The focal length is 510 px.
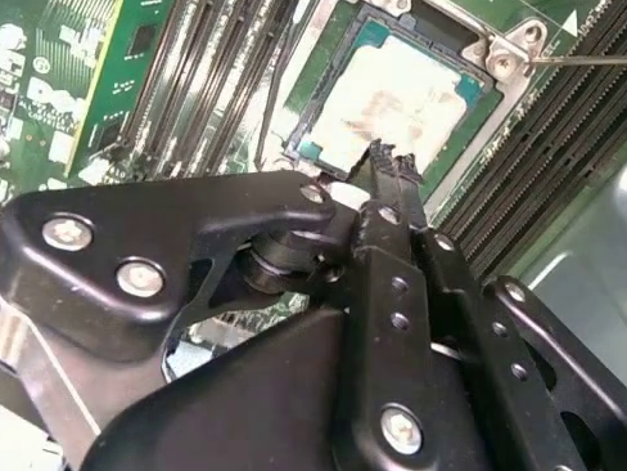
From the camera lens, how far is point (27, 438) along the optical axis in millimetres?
248

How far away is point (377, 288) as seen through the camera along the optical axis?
0.087 m

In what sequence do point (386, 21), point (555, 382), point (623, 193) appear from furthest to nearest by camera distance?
point (623, 193) → point (386, 21) → point (555, 382)

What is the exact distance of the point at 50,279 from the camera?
0.216 feet

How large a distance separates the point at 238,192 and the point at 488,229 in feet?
0.432

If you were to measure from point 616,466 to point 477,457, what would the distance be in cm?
3.5

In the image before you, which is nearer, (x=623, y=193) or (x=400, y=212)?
(x=400, y=212)

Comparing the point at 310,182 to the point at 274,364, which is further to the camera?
the point at 310,182

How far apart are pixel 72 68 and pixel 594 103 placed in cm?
17.9

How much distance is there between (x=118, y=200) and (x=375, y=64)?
10.5 cm

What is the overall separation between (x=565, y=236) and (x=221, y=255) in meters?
0.158

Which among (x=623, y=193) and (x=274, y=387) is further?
(x=623, y=193)

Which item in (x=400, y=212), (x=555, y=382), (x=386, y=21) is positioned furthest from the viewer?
(x=386, y=21)

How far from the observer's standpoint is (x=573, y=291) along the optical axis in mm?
189

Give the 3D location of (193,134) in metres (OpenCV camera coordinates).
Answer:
(-0.042, -0.036, 0.183)

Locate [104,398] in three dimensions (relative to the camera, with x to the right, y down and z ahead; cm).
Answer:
(-2.5, 2.0, 6.4)

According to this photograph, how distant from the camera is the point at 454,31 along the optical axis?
15.9 centimetres

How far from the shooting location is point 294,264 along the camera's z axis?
109 mm

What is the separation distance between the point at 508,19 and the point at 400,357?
13.0 cm

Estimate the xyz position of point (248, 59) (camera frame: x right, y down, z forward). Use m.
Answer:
(-0.021, -0.058, 0.167)

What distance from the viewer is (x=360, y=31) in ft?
0.513

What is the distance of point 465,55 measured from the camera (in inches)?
6.38

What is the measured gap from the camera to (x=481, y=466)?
0.235 feet
